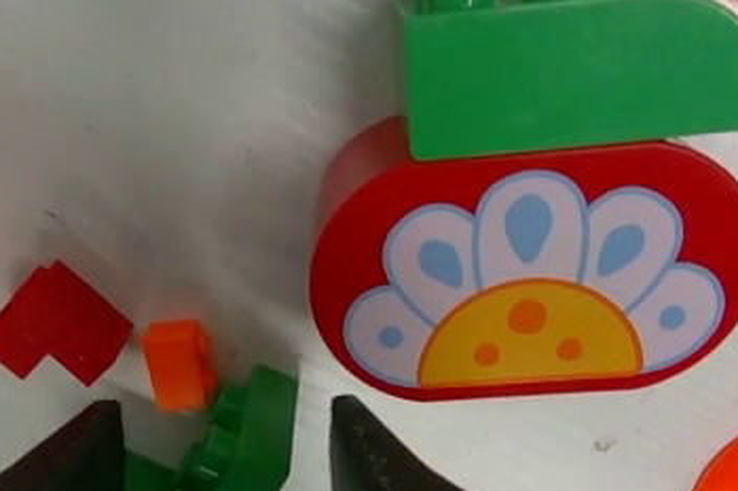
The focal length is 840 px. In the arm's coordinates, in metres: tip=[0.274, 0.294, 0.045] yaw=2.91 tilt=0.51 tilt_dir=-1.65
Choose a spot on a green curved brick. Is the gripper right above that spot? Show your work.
Green curved brick: pixel (574, 64)
Going straight down, the gripper lands at: (227, 411)
Error right in the image ≈ 0.049 m
Error up in the image ≈ 0.062 m
Image right, in the arm's axes = (cos(yaw), sin(yaw)) = (cos(2.91), sin(2.91)) = (-0.973, 0.230)
Image up, in the arm's axes = (-sin(yaw), cos(yaw)) = (-0.230, -0.973)
Move = error right · image right + error up · image up = 0.049 · (-0.973, 0.230) + 0.062 · (-0.230, -0.973) = (-0.062, -0.049) m
Goal = tip + move = (0.274, 0.294) + (-0.062, -0.049) = (0.212, 0.245) m
Distance to move = √((-0.062)² + (-0.049)²) = 0.079 m
Lined up (within 0.02 m)? 0.079 ≥ 0.02, so no
